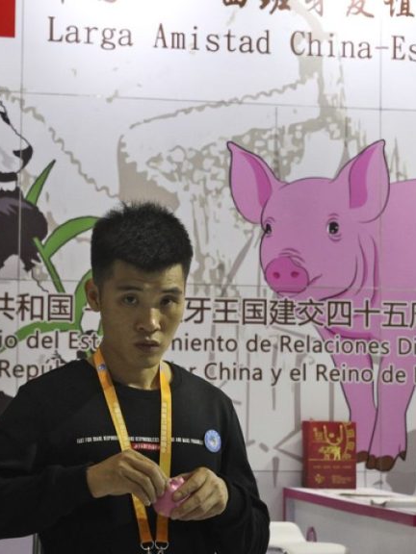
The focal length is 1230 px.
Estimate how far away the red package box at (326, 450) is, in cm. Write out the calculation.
Endpoints: (329, 420), (329, 488)
Actual size ≈ 30.8 cm
Apparent size = 488 - 420 = 68 px
Depth = focal length · actual size / apparent size = 1230 · 30.8 / 68 = 557.1 cm
